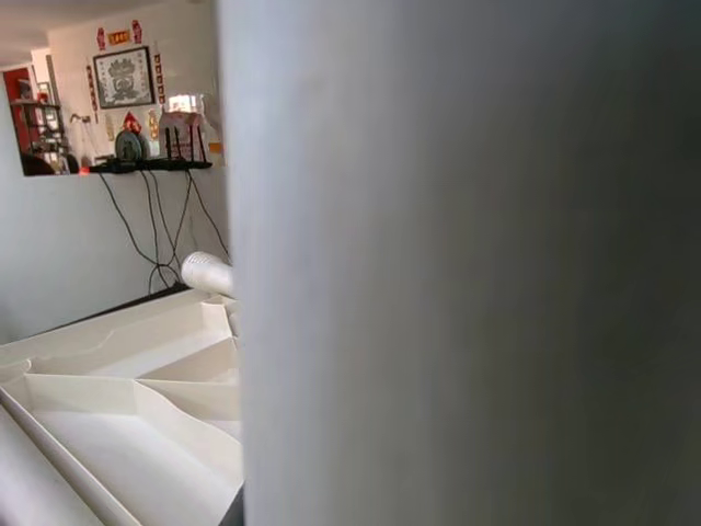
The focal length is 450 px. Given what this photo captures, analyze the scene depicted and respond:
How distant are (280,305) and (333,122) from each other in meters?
0.034

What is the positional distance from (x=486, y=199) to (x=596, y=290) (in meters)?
0.022

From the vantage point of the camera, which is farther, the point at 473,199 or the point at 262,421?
the point at 262,421

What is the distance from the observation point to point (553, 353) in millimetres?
69

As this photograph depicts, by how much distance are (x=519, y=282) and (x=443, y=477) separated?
0.120 ft

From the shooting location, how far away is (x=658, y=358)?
0.068 meters

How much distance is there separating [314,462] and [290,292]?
34 mm

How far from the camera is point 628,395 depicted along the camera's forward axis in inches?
2.74

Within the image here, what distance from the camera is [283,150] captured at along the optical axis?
0.241 ft

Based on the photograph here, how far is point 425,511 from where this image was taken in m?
0.076

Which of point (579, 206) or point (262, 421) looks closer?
point (579, 206)

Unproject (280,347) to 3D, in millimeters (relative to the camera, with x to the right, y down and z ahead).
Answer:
(-13, 17, 82)

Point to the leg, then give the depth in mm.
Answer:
[459, 264], 68 mm

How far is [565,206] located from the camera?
64 millimetres

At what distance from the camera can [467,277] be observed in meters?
0.069

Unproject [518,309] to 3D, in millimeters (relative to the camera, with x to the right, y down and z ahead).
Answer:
(26, 8, 68)

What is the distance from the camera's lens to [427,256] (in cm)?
6.9
